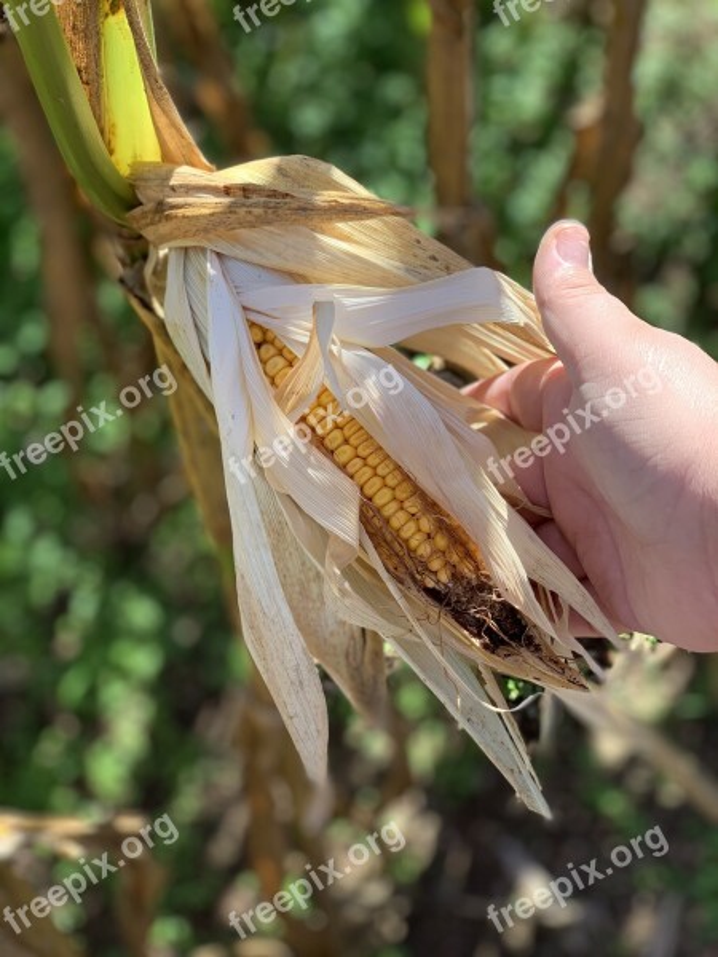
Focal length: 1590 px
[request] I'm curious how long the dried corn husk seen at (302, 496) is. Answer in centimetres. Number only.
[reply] 25
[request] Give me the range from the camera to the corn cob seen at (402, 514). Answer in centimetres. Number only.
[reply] 57
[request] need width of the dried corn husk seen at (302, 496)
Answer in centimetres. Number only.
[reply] 12
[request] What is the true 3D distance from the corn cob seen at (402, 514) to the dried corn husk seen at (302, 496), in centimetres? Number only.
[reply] 4
